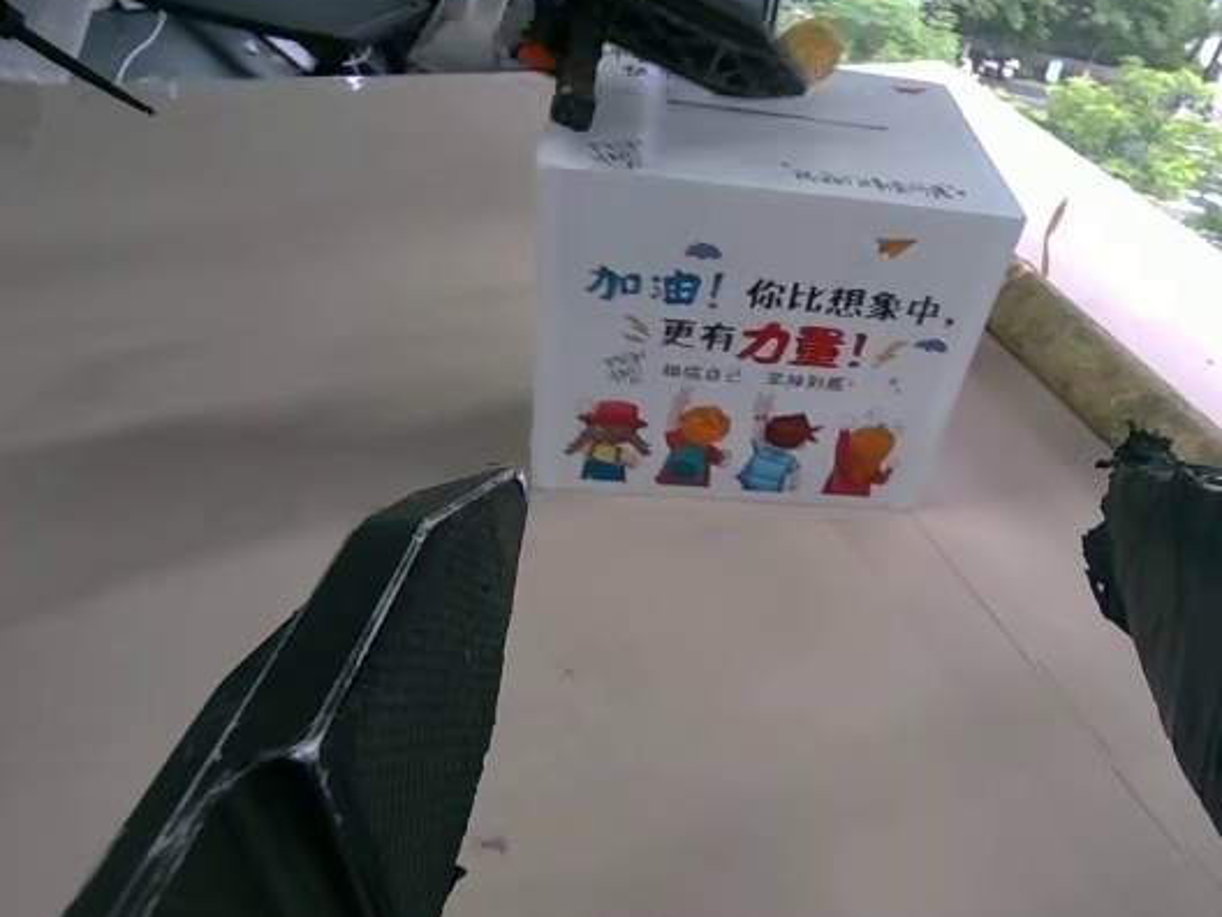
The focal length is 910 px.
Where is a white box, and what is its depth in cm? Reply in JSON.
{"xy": [774, 272], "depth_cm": 33.0}
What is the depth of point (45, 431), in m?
0.355
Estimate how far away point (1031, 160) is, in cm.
68.8
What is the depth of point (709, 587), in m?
0.355
